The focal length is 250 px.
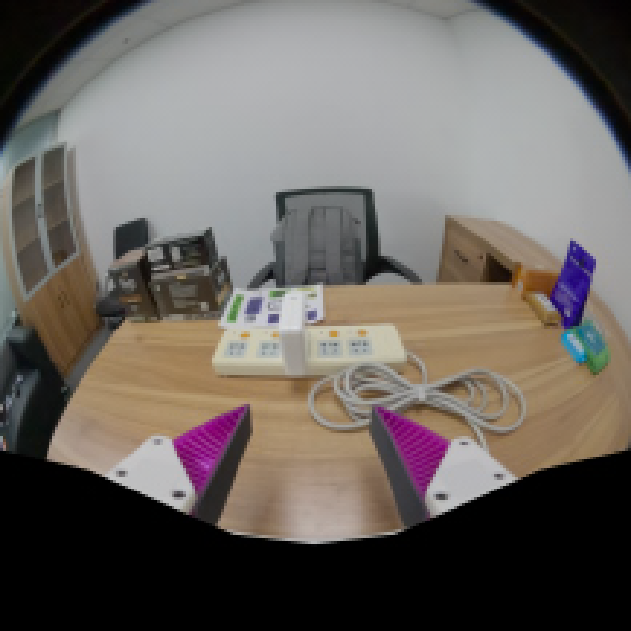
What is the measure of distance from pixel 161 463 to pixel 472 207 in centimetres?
197.5

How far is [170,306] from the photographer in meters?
0.449

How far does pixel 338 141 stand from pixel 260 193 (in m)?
0.570

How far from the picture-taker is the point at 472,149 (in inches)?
46.46

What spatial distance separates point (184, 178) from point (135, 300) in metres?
1.269

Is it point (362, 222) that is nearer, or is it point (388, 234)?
point (362, 222)

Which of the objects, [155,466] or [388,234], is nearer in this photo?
[155,466]

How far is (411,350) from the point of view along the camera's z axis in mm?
374

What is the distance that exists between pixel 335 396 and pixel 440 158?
1.650m

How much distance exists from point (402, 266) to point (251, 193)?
3.349 ft

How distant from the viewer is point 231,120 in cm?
109.7

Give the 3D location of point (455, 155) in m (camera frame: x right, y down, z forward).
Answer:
(0.920, -1.048, 1.226)

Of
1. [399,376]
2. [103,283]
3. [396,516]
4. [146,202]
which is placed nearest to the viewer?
[396,516]

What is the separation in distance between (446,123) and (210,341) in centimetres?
177.0

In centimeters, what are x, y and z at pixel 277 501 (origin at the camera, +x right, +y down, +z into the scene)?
(-3.7, 18.4, 19.9)

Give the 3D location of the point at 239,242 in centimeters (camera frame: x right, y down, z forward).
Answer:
(-49.4, -47.5, 156.9)

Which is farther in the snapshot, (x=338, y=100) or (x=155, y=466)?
(x=338, y=100)

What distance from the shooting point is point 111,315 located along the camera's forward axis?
1.206 m

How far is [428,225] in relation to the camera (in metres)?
1.526

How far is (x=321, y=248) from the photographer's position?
2.890 feet

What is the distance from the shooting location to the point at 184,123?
105.1 centimetres

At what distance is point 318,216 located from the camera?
892mm

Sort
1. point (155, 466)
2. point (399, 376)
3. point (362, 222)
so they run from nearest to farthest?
point (155, 466) < point (399, 376) < point (362, 222)
